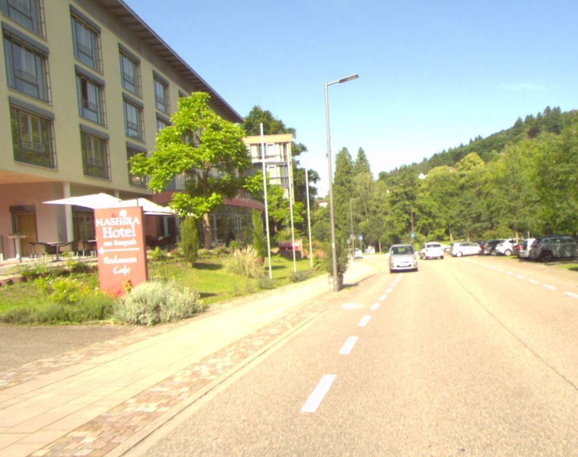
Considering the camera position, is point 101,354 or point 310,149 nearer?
point 101,354

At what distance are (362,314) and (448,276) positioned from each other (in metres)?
10.3

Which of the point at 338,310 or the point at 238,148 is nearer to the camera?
the point at 338,310

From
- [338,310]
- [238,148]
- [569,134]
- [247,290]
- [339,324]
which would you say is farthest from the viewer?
[238,148]

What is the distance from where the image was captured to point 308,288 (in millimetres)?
17530

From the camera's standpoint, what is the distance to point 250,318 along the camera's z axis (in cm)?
1023

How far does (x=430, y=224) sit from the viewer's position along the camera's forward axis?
67453 millimetres

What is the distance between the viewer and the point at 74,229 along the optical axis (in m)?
24.7

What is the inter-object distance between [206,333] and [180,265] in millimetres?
9746

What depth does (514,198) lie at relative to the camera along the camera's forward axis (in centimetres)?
3203

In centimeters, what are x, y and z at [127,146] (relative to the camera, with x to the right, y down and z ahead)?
(-910, -478, 2817)

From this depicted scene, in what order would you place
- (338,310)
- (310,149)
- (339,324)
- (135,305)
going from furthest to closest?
(310,149), (338,310), (135,305), (339,324)

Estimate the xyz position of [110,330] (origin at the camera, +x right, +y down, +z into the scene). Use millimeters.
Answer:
(-3480, 2101, 9623)

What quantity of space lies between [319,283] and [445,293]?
7.90 metres

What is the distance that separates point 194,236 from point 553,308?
44.3 feet

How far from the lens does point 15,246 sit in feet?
75.1

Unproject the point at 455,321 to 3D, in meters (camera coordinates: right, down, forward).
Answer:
(3.46, 1.92, 8.26)

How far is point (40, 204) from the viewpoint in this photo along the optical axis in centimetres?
2292

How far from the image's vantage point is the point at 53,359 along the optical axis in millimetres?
7647

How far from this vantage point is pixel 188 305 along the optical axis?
34.2 ft

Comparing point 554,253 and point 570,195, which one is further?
point 554,253

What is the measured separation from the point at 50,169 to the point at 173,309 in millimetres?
14981

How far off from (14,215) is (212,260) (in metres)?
9.59
